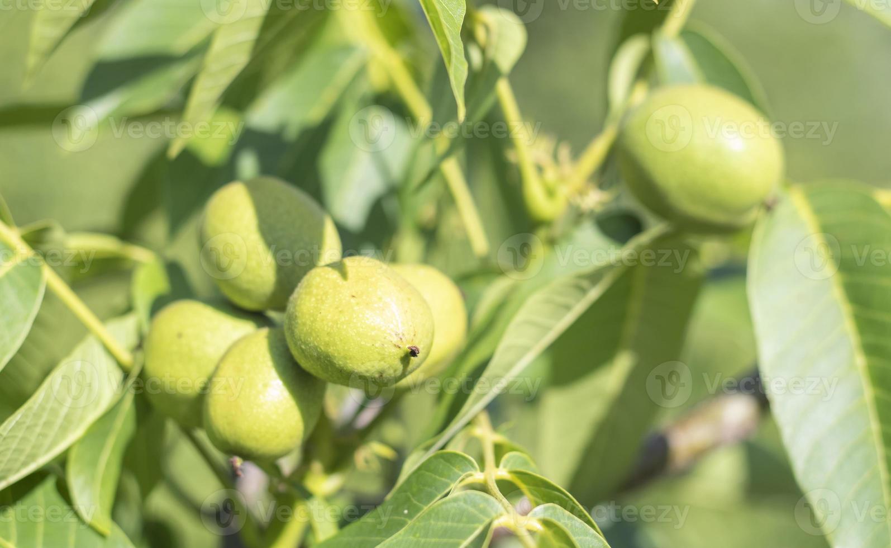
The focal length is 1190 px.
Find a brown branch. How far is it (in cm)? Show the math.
Pixel: (701, 432)
Edge pixels: (621, 487), (763, 391)
Span in the image = √((763 − 621)² + (487 − 391)²) = 171 px
Real span ≈ 6.1 cm
Distance = focal length × real span ÷ span in the image = 1190 × 6.1 ÷ 171 = 42.5 cm
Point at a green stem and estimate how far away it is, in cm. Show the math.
Pixel: (422, 121)
Edge pixels: (362, 10), (488, 253)
Span in the image = √((488 − 362)² + (253 − 10)²) = 274 px
Real span ≈ 9.1 cm
Distance = focal length × real span ÷ span in the image = 1190 × 9.1 ÷ 274 = 39.5 cm
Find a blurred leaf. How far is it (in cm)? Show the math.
Pixel: (537, 331)
Edge pixels: (434, 447), (648, 233)
Span in the image = √((648 − 434)² + (447 − 233)²) = 303 px
Real span ≈ 8.0 cm
Distance = focal length × real span ÷ span in the image = 1190 × 8.0 ÷ 303 = 31.4 cm
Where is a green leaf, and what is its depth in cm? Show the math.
Pixel: (615, 371)
Edge pixels: (567, 488), (677, 239)
Span in the image = √((677 − 567)² + (488 − 239)²) = 272 px
Real span ≈ 9.0 cm
Distance = focal length × real span ÷ span in the image = 1190 × 9.0 ÷ 272 = 39.4 cm
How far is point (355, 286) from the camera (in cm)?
28.8
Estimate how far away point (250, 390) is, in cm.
29.5
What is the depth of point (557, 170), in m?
0.378
